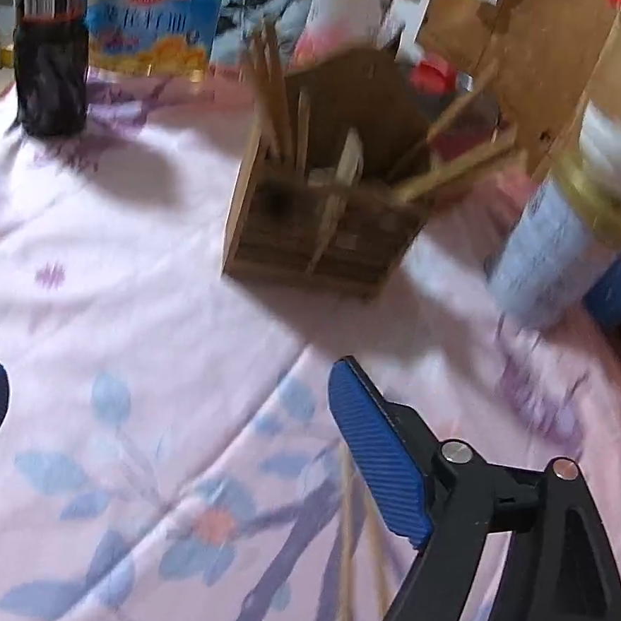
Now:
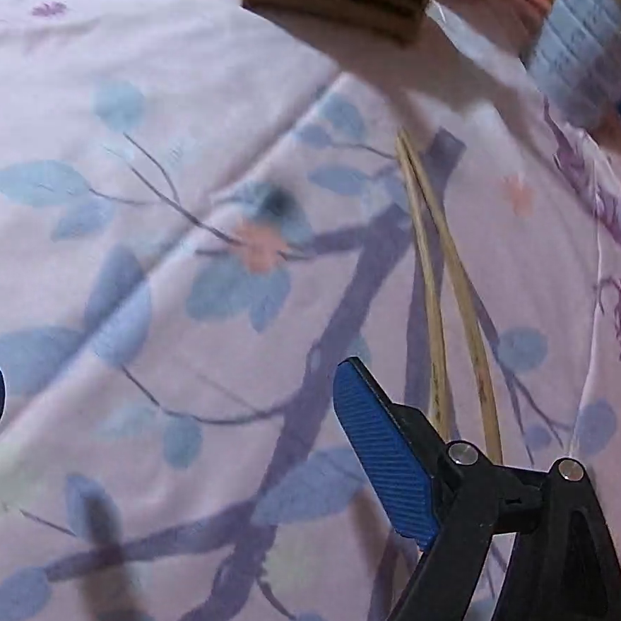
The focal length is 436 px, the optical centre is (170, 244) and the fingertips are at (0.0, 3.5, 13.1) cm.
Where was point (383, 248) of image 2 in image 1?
[312, 519]
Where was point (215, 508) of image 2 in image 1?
out of view
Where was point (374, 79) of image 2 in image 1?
[332, 349]
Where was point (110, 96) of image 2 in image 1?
[104, 391]
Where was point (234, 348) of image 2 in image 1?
[191, 596]
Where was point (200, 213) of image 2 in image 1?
[173, 502]
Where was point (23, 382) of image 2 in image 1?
[45, 612]
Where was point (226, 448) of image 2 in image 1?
out of view
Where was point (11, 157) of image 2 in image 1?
[27, 444]
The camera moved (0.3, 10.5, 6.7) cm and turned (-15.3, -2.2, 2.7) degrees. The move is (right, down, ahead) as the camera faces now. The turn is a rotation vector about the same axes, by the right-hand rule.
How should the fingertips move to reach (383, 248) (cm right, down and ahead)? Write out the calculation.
Match in image 1: (312, 519)
Lens distortion: too large to triangulate
Estimated depth ≈ 19.9 cm
Right of the camera ≈ 10.6 cm
Down from the camera ≈ 0.2 cm
Offset = (right, down, depth) - fingertips = (10.6, 0.2, 19.9) - (0.0, 3.5, 13.1) = (10.6, -3.3, 6.8) cm
Between the fingers? no
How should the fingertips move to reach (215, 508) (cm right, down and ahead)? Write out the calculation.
Match in image 1: out of view, so can't triangulate
Estimated depth ≈ 14.1 cm
Right of the camera ≈ 1.7 cm
Down from the camera ≈ 9.9 cm
Offset = (right, down, depth) - fingertips = (1.7, 9.9, 14.1) - (0.0, 3.5, 13.1) = (1.7, 6.4, 1.0) cm
Between the fingers? no
